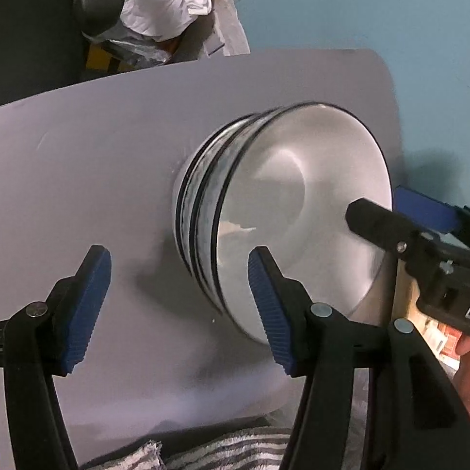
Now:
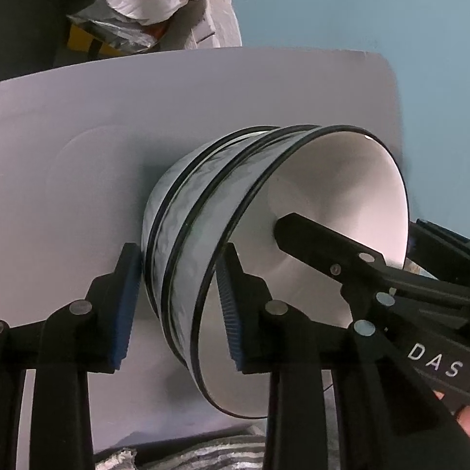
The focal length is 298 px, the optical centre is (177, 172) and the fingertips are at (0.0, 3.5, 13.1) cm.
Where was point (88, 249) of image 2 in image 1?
[120, 239]
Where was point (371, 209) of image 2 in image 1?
[359, 187]
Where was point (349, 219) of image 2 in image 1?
[341, 198]
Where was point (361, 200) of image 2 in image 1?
[347, 178]
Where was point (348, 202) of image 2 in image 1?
[335, 180]
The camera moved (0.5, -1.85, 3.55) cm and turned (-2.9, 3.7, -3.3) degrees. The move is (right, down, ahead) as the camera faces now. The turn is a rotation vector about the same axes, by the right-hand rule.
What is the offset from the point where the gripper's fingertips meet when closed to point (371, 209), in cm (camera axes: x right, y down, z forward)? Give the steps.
Match in image 1: (359, 187)
Lens distortion: too large to triangulate
Depth: about 11.3 cm
Right of the camera: about 8.7 cm
Down from the camera: about 1.6 cm
From the fingertips = (right, down, depth) - fingertips = (8.7, 1.6, 11.3) - (0.0, 3.5, 13.1) = (8.7, -1.9, -1.8) cm
Would closing now pinch that exact spot? no
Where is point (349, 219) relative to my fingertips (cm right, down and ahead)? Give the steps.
Match in image 1: (341, 198)
Lens distortion: too large to triangulate
Depth: about 12.4 cm
Right of the camera: about 8.2 cm
Down from the camera: about 2.2 cm
From the fingertips = (right, down, depth) - fingertips = (8.2, 2.2, 12.4) - (0.0, 3.5, 13.1) = (8.2, -1.3, -0.7) cm
Would closing now pinch that exact spot? no
